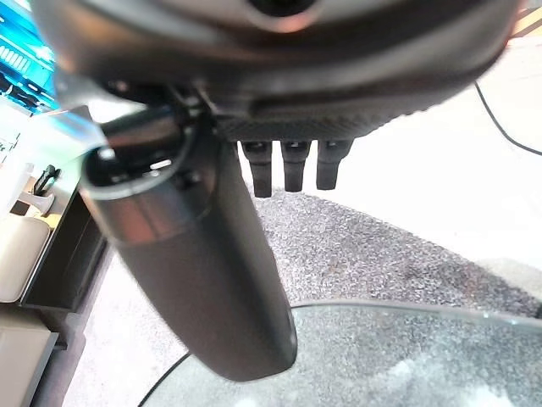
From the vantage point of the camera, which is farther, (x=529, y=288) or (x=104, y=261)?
(x=104, y=261)

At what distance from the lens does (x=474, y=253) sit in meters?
0.416

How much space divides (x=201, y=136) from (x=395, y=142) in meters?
0.638

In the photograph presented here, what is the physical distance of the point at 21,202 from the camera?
44.65 inches

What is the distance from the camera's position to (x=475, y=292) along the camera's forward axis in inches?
15.41

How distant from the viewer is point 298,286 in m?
0.544

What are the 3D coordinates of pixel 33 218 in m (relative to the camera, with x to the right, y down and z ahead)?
(-0.910, 0.024, 0.975)

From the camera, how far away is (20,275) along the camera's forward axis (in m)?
0.908

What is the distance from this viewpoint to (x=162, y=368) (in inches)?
26.95

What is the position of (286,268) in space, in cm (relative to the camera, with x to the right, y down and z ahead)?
(3.7, 12.8, 57.8)

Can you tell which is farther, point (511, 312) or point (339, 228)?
point (339, 228)

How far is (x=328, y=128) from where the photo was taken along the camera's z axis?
0.064 meters

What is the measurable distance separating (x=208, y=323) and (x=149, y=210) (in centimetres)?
3.2

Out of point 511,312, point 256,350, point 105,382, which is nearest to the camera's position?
point 256,350

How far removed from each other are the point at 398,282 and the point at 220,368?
1.500 feet

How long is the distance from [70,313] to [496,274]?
1.402 m

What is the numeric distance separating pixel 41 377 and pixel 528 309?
4.803 feet

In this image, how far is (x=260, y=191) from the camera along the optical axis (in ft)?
0.516

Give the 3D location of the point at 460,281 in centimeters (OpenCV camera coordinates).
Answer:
(30.3, 11.1, 40.7)

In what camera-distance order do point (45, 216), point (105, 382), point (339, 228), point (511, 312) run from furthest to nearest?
point (45, 216) > point (105, 382) > point (339, 228) > point (511, 312)

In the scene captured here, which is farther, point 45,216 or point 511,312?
point 45,216

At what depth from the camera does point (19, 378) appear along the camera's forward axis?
83.5 cm

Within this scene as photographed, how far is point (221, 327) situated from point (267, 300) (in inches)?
0.57
